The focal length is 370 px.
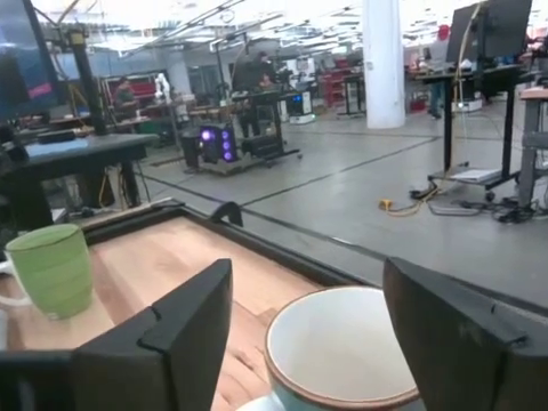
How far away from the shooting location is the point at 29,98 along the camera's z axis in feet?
3.122

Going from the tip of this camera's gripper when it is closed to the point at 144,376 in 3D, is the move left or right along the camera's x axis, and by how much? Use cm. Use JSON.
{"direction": "left", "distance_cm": 2.8}

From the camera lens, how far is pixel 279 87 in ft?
16.661

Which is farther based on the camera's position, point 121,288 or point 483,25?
point 483,25

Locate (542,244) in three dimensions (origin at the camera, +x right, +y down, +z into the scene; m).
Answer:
(1.623, 0.238, 2.224)

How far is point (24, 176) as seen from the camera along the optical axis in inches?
37.17

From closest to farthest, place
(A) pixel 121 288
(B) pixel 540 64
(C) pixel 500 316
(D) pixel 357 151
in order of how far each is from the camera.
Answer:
(C) pixel 500 316, (A) pixel 121 288, (B) pixel 540 64, (D) pixel 357 151

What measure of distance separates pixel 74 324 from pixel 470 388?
494 mm

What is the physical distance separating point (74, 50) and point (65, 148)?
1.896 ft

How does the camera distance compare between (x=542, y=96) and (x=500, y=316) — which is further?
(x=542, y=96)

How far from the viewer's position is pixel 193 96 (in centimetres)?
537.9

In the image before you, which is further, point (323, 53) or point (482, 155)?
point (323, 53)

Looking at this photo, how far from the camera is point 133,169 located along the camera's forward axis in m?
1.500

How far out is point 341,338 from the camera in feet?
0.639

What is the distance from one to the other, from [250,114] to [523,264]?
12.357ft

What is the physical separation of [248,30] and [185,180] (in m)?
2.498

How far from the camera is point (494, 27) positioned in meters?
2.720

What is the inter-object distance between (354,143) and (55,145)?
4.799m

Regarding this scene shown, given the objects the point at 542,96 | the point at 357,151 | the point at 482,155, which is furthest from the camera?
the point at 357,151

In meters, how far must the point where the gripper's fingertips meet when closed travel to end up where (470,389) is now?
0.051

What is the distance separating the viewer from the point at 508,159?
3.029 m

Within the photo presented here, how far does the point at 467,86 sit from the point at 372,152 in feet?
6.760

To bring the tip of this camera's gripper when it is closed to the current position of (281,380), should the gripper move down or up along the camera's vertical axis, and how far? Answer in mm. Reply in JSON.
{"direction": "down", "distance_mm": 65}

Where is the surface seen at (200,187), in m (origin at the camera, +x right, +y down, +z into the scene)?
(-0.895, -0.214, 4.517)

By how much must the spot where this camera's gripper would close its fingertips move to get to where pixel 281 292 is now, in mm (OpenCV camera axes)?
(-1, 91, 358)

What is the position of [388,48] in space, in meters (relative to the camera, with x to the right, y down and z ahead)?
(1.654, -2.262, 5.343)

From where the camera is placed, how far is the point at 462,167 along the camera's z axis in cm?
351.1
